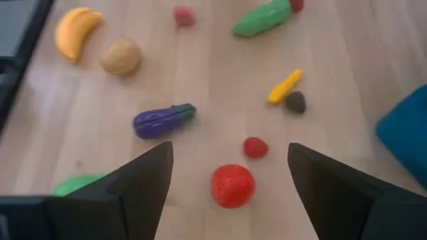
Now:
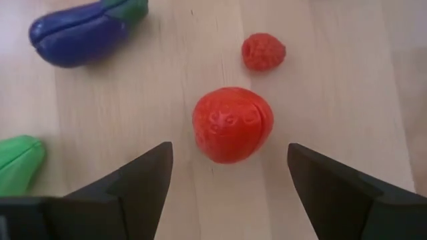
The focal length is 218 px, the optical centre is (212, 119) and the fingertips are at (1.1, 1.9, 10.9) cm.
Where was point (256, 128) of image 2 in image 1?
[245, 188]
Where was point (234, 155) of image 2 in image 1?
[232, 201]
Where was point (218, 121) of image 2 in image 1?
[226, 182]
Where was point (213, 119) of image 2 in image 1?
[223, 180]
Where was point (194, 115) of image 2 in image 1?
[213, 177]
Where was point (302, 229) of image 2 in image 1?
out of view
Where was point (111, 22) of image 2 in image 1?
[174, 119]
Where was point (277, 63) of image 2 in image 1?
[262, 154]
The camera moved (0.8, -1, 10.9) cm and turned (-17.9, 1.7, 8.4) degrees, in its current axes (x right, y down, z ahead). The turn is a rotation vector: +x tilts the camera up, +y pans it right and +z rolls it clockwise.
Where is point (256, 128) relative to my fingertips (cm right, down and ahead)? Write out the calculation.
In image 1: (245, 188)
Lens distortion: small, but the shift is too small to rely on once the turn is undone
Estimated depth ≈ 10.8 cm
Right of the camera = (x − centre x) × depth ÷ focal length = (256 − 212) × 10.8 ÷ 218 = 2.2 cm
Down from the camera = (y − centre y) × depth ÷ focal length = (128 − 119) × 10.8 ÷ 218 = 0.4 cm
Offset = (right, down, depth) − fingertips = (2.2, 0.4, 10.8) − (1.1, 1.9, 10.9) = (1.1, -1.5, -0.1) cm
Between the fingers? maybe
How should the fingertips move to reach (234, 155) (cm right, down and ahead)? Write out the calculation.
In image 1: (232, 201)
Lens distortion: small, but the shift is too small to rely on once the turn is undone
Estimated depth ≈ 11.4 cm
Right of the camera = (x − centre x) × depth ÷ focal length = (234 − 212) × 11.4 ÷ 218 = 1.2 cm
Down from the camera = (y − centre y) × depth ÷ focal length = (155 − 119) × 11.4 ÷ 218 = 1.9 cm
Offset = (right, down, depth) − fingertips = (1.2, 1.9, 11.4) − (1.1, 1.9, 10.9) = (0.1, 0.0, 0.5) cm
Between the fingers? yes
